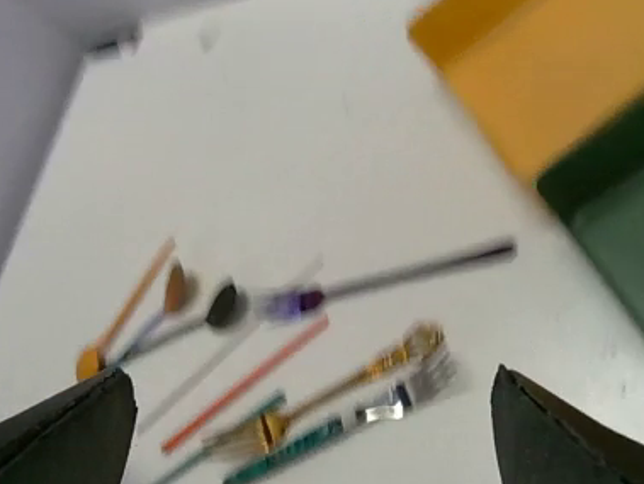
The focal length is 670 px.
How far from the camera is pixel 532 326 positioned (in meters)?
0.410

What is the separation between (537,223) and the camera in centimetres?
43.8

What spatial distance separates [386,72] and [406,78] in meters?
0.027

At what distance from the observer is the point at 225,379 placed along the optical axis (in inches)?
21.65

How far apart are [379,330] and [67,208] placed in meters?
0.513

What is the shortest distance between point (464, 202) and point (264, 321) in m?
0.190

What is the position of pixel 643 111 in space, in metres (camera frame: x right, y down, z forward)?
(0.181, -0.073, 0.375)

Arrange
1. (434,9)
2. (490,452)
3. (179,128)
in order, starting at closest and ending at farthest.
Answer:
(490,452), (434,9), (179,128)

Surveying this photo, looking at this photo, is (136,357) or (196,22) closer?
(136,357)

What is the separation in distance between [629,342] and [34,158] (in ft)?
2.751

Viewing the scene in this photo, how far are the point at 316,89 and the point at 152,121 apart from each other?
9.83 inches

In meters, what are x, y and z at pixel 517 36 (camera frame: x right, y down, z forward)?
(0.147, -0.154, 0.512)

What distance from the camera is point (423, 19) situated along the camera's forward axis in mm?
502

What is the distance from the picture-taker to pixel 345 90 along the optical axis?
0.606 metres

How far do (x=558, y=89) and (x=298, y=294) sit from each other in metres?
0.246

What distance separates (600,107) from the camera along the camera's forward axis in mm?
444

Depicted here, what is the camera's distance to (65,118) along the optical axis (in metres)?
0.939

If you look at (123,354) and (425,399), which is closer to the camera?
(425,399)

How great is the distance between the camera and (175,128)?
2.468 ft

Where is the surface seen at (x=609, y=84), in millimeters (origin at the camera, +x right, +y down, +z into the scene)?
(192, -105, 449)

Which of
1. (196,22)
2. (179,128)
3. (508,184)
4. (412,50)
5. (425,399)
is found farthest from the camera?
(196,22)

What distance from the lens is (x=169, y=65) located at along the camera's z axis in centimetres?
81.9

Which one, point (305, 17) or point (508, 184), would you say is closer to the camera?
point (508, 184)
